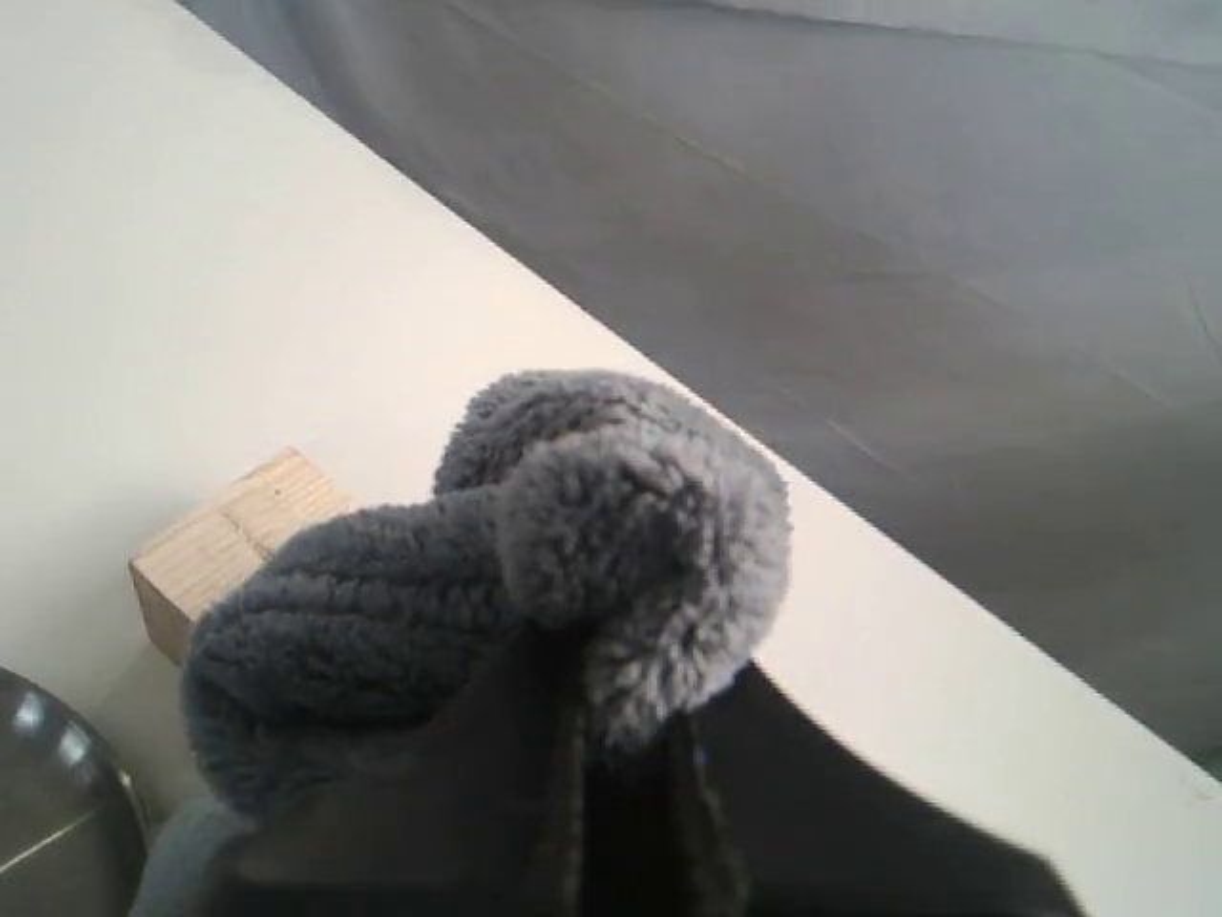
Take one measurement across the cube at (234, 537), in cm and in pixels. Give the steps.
Actual size ≈ 9.7 cm
Opposite edges: (145, 621), (314, 463)
Apparent size = √((314 − 145)² + (621 − 463)²) = 231 px
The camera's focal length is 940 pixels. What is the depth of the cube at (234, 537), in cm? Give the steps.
Depth = focal length × actual size ÷ apparent size = 940 × 9.7 ÷ 231 = 39.5 cm
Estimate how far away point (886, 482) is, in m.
1.159
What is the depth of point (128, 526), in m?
0.467
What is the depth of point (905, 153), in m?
0.907
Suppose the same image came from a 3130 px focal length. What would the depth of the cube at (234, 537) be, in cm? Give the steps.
Depth = focal length × actual size ÷ apparent size = 3130 × 9.7 ÷ 231 = 131.4 cm
